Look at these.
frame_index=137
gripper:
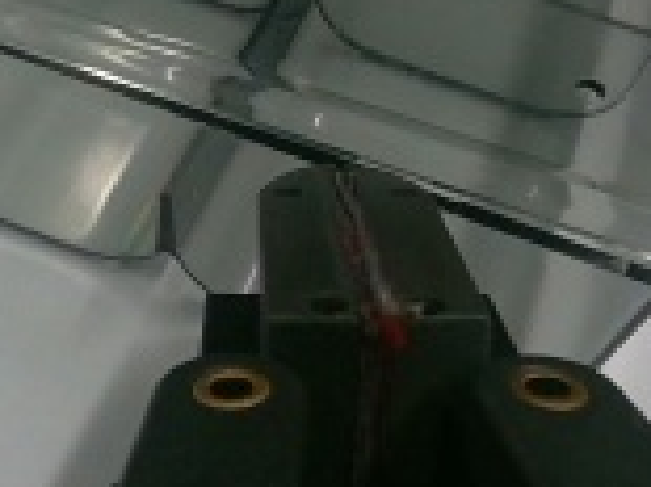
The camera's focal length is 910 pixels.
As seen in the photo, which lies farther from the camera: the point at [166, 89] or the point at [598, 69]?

The point at [598, 69] lies farther out.

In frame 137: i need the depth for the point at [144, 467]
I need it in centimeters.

Approximately 6.2 cm.

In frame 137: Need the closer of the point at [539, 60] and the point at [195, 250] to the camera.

The point at [195, 250] sits closer.

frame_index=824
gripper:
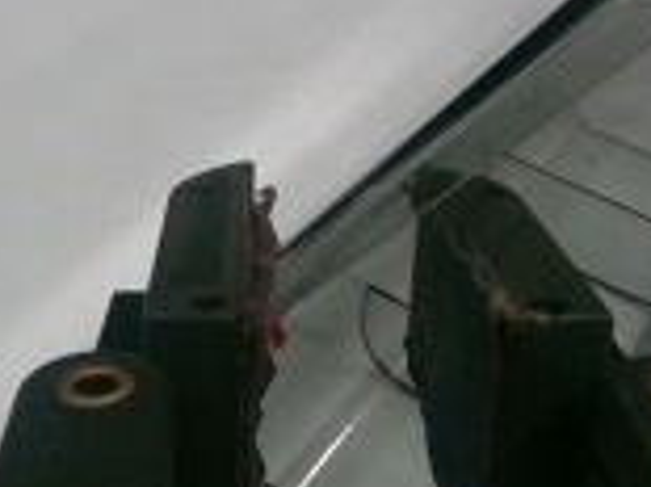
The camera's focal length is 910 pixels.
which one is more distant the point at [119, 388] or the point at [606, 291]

The point at [606, 291] is the more distant one.

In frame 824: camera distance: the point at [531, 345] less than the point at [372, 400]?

yes

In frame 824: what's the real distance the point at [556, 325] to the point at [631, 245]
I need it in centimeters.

roughly 18.1 cm

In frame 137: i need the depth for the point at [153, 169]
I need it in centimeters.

Somewhere near 11.7 cm.

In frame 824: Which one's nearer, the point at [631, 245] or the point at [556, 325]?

It's the point at [556, 325].

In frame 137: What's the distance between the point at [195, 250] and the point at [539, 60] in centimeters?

That's roughly 8.2 cm.

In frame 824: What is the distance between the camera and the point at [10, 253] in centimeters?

Roughly 22.3 cm.

